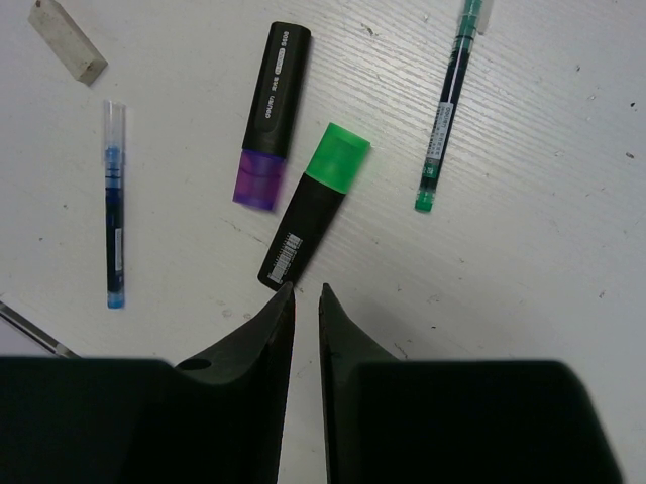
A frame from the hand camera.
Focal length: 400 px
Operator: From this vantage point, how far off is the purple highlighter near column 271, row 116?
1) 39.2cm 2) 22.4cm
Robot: 2
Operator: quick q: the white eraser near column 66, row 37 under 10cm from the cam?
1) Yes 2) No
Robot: 2
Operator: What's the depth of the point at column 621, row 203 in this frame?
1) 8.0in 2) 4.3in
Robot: 1
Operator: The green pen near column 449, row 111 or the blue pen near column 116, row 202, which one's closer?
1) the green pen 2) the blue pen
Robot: 1
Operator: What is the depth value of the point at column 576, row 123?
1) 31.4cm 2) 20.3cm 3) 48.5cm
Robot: 2
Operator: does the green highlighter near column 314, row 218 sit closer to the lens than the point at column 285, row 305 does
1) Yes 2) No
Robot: 2
